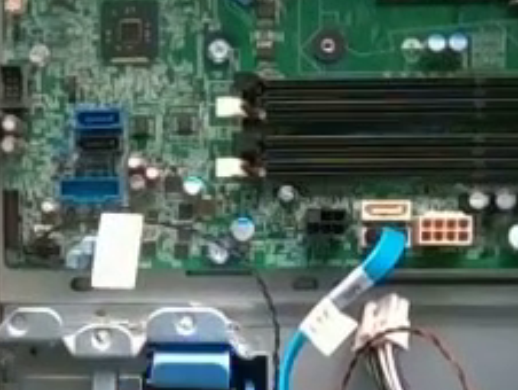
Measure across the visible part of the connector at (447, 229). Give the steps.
Real size ≈ 2.1 cm
Endpoints: (413, 229), (473, 229)
Apparent size = 473 − 413 = 60 px
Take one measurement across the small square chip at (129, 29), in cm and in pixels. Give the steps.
Real size ≈ 2.3 cm
Endpoints: (129, 1), (129, 63)
Apparent size = 63 − 1 = 62 px
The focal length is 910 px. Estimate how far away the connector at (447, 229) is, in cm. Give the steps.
Depth = focal length × real size / apparent size = 910 × 2.1 / 60 = 31.9 cm
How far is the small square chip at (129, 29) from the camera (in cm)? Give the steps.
Depth = focal length × real size / apparent size = 910 × 2.3 / 62 = 33.8 cm
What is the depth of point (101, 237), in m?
0.28
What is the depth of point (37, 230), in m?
0.33
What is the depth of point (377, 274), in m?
0.28
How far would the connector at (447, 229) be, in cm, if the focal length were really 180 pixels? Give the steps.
Depth = focal length × real size / apparent size = 180 × 2.1 / 60 = 6.3 cm
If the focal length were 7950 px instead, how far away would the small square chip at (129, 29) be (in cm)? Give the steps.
Depth = focal length × real size / apparent size = 7950 × 2.3 / 62 = 294.9 cm
